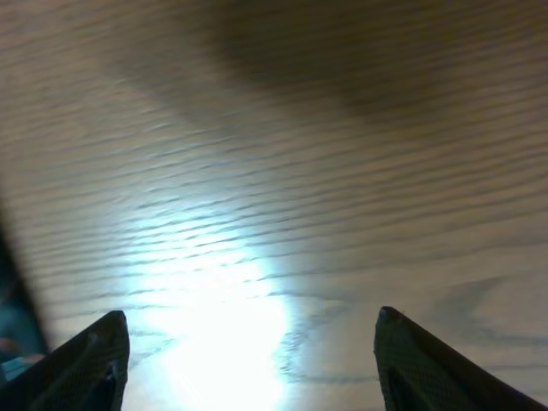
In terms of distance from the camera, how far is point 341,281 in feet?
0.62

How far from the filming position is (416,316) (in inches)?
7.75

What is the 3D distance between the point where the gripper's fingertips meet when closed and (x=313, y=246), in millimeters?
91

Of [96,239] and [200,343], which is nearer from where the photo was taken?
[96,239]

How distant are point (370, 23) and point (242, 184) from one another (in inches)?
3.40

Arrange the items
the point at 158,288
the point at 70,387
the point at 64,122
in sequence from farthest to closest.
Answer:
the point at 158,288 > the point at 64,122 > the point at 70,387

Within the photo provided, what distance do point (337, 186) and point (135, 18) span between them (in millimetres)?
112

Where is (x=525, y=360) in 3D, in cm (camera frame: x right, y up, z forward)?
(13.7, -8.4, 21.0)

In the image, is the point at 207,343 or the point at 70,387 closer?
the point at 70,387

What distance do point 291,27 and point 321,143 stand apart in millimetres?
50

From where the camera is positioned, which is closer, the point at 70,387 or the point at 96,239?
the point at 70,387

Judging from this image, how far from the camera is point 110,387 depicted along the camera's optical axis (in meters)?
0.08

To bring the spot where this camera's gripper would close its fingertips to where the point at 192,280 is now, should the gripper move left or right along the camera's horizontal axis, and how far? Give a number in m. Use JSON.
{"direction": "left", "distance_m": 0.034}

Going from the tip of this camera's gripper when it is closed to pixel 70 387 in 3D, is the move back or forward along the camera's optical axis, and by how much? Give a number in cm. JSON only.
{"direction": "back", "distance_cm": 3.0}

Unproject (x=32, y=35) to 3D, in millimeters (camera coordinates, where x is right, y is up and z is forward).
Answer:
(-100, 70, 145)

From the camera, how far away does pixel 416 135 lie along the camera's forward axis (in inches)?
6.69

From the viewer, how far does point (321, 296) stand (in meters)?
0.19

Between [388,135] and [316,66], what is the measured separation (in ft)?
0.14

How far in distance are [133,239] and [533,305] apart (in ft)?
0.68

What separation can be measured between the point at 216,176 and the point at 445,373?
12.4 cm

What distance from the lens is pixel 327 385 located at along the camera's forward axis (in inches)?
8.08

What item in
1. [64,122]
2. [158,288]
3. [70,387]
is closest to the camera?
[70,387]

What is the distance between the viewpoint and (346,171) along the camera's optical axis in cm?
17.2

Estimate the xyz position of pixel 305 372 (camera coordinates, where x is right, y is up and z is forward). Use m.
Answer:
(0.017, -0.090, 0.202)

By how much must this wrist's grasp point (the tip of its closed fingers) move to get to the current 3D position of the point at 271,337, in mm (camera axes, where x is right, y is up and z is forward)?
(5, -34, 99)

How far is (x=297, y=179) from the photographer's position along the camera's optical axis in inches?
6.73

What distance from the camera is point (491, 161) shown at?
176 millimetres
